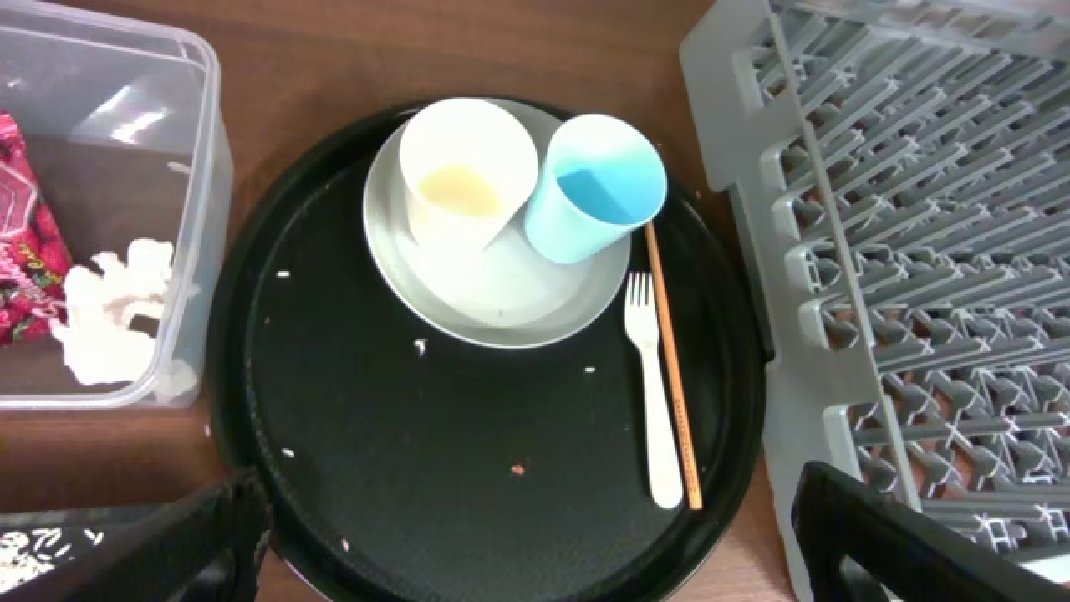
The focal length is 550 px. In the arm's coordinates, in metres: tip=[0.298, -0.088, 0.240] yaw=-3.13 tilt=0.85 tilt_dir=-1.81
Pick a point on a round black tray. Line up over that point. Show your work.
Round black tray: pixel (418, 452)
Going straight down, the gripper lands at: (415, 500)
Offset right in the picture ≈ -0.001 m
Offset up in the picture ≈ 0.027 m
Picture right, in the arm's axes = (cos(yaw), sin(yaw)) = (cos(-3.13), sin(-3.13)) = (-1.000, -0.012)
Picture up, in the arm's axes = (-sin(yaw), cos(yaw)) = (0.012, -1.000)
Move = offset right × picture right + offset up × picture up = -0.001 × (-1.000, -0.012) + 0.027 × (0.012, -1.000) = (0.001, -0.027) m
New position = tip + move = (0.298, -0.088) + (0.001, -0.027) = (0.299, -0.115) m
Length of the move = √(0.001² + (-0.027)²) = 0.027 m
Already lined up (within 0.02 m)? 0.027 ≥ 0.02, so no
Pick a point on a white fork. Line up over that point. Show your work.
White fork: pixel (657, 402)
Going straight down, the gripper lands at: (415, 500)
Offset right in the picture ≈ 0.158 m
Offset up in the picture ≈ 0.066 m
Picture right, in the arm's axes = (cos(yaw), sin(yaw)) = (cos(-3.13), sin(-3.13)) = (-1.000, -0.012)
Picture up, in the arm's axes = (-sin(yaw), cos(yaw)) = (0.012, -1.000)
Move = offset right × picture right + offset up × picture up = 0.158 × (-1.000, -0.012) + 0.066 × (0.012, -1.000) = (-0.157, -0.068) m
New position = tip + move = (0.298, -0.088) + (-0.157, -0.068) = (0.141, -0.156) m
Length of the move = √((-0.157)² + (-0.068)²) = 0.171 m
Already lined up (within 0.02 m)? 0.171 ≥ 0.02, so no
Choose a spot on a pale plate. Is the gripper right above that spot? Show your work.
Pale plate: pixel (500, 293)
Going straight down, the gripper lands at: (415, 500)
Offset right in the picture ≈ 0.046 m
Offset up in the picture ≈ 0.133 m
Picture right, in the arm's axes = (cos(yaw), sin(yaw)) = (cos(-3.13), sin(-3.13)) = (-1.000, -0.012)
Picture up, in the arm's axes = (-sin(yaw), cos(yaw)) = (0.012, -1.000)
Move = offset right × picture right + offset up × picture up = 0.046 × (-1.000, -0.012) + 0.133 × (0.012, -1.000) = (-0.044, -0.134) m
New position = tip + move = (0.298, -0.088) + (-0.044, -0.134) = (0.254, -0.222) m
Length of the move = √((-0.044)² + (-0.134)²) = 0.141 m
Lined up (within 0.02 m)? 0.141 ≥ 0.02, so no
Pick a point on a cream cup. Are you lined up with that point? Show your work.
Cream cup: pixel (463, 168)
Going straight down, the gripper lands at: (415, 500)
Offset right in the picture ≈ 0.009 m
Offset up in the picture ≈ 0.202 m
Picture right, in the arm's axes = (cos(yaw), sin(yaw)) = (cos(-3.13), sin(-3.13)) = (-1.000, -0.012)
Picture up, in the arm's axes = (-sin(yaw), cos(yaw)) = (0.012, -1.000)
Move = offset right × picture right + offset up × picture up = 0.009 × (-1.000, -0.012) + 0.202 × (0.012, -1.000) = (-0.007, -0.202) m
New position = tip + move = (0.298, -0.088) + (-0.007, -0.202) = (0.291, -0.290) m
Length of the move = √((-0.007)² + (-0.202)²) = 0.202 m
Lined up (within 0.02 m)? 0.202 ≥ 0.02, so no
